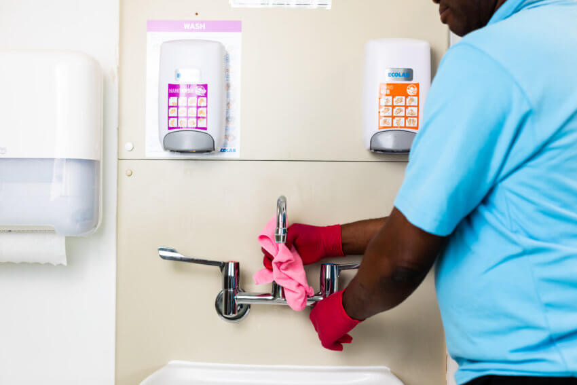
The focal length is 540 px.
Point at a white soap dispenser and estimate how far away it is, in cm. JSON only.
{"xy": [395, 93], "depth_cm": 103.2}
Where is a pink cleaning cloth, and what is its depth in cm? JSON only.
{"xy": [284, 269], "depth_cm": 101.3}
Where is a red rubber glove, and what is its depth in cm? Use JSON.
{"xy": [311, 243], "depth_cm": 104.6}
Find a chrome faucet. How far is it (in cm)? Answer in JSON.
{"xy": [231, 280], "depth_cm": 105.9}
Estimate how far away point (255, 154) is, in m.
1.096
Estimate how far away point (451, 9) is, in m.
0.784
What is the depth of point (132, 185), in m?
1.108
